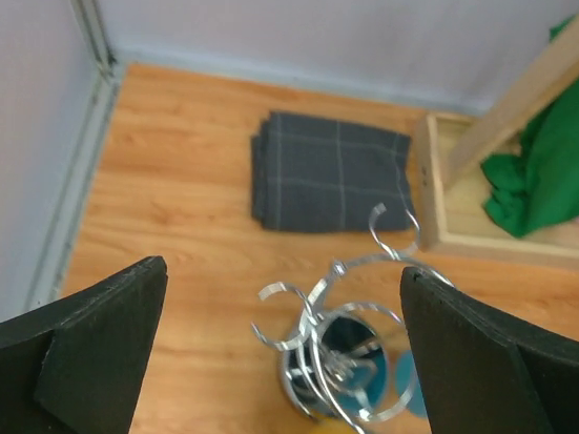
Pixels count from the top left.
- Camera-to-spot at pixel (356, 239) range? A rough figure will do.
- roughly 62 cm
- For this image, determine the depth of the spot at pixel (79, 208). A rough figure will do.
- roughly 58 cm
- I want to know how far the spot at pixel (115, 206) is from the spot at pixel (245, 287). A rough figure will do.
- roughly 22 cm
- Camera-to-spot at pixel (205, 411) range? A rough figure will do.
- roughly 49 cm
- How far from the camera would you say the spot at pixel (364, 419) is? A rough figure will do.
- roughly 51 cm
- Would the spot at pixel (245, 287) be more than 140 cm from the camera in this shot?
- no
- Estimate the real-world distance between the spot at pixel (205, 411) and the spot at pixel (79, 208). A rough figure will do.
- roughly 33 cm
